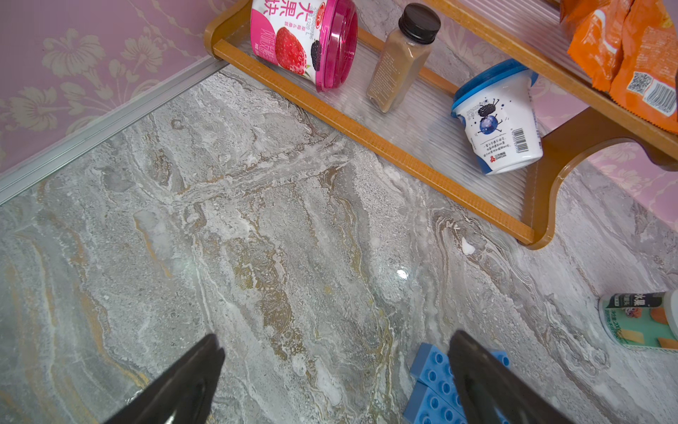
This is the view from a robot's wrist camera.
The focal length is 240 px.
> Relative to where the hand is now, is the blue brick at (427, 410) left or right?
Right
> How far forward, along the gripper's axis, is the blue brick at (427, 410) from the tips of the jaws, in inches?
Approx. 2.0 in
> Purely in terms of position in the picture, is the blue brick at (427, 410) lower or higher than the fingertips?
Lower
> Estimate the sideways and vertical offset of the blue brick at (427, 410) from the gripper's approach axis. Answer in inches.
3.2 in right and 6.2 in down
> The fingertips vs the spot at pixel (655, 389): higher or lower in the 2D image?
Higher
